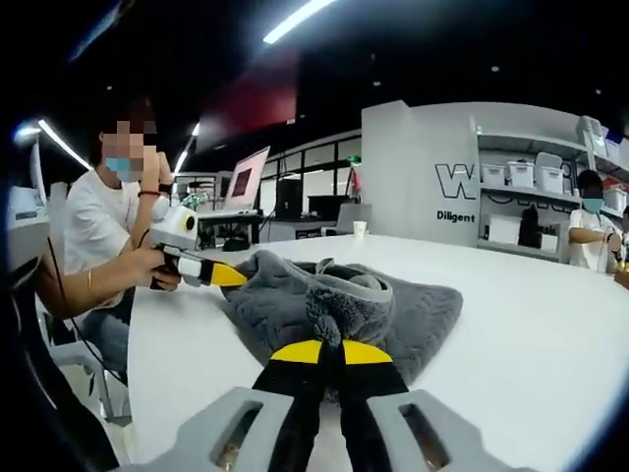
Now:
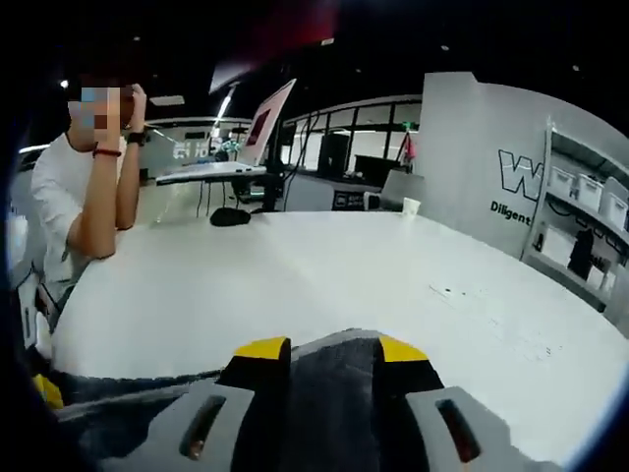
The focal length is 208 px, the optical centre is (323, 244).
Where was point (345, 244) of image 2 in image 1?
[316, 251]
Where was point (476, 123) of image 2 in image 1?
[411, 146]
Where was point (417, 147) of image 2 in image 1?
[362, 178]
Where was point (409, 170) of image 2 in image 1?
[358, 201]
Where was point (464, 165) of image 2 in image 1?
[405, 186]
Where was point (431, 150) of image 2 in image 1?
[375, 179]
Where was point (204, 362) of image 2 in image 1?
hidden
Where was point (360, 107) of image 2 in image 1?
[306, 150]
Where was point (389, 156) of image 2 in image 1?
[339, 192]
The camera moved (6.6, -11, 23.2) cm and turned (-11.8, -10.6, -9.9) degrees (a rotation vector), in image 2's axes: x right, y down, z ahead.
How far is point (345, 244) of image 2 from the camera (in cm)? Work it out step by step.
Match in image 1: (316, 251)
Lens distortion: small
Without the rotation = (316, 251) rotated by (11.8, 10.6, 9.9) degrees = (358, 210)
Parallax in y = 210 − 244 = -34 px
Pixels from centre = 210 − 244 = -34 px
Depth = (focal length × move down − pixels from centre × move ahead) ÷ parallax = (208 × (-11) − (-34) × 23.2) ÷ (-34) = (-2288 − (-788.8)) ÷ (-34) = -1499.2 ÷ (-34) = 44.1 cm
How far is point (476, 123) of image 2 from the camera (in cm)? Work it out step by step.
Match in image 1: (411, 146)
Lens distortion: too large to triangulate
Depth by eye ≈ 161.6 cm
